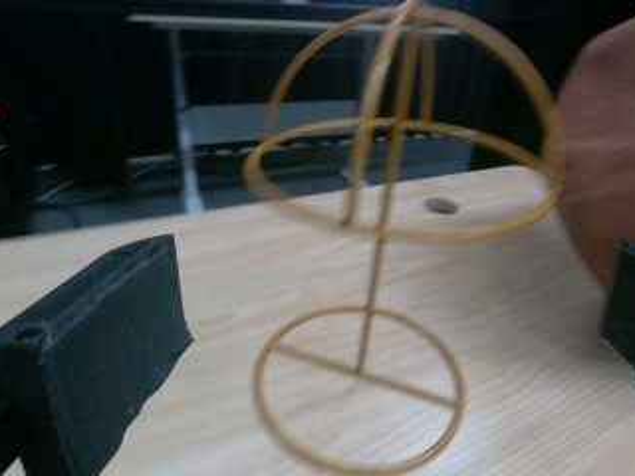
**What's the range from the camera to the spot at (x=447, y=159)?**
approx. 239.9 centimetres

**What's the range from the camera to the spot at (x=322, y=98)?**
approx. 196.4 centimetres

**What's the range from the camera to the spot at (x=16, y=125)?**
approx. 171.2 centimetres

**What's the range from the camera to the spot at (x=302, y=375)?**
approx. 33.3 centimetres

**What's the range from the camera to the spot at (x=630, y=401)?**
approx. 31.6 centimetres

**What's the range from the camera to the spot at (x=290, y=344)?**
approx. 36.2 centimetres

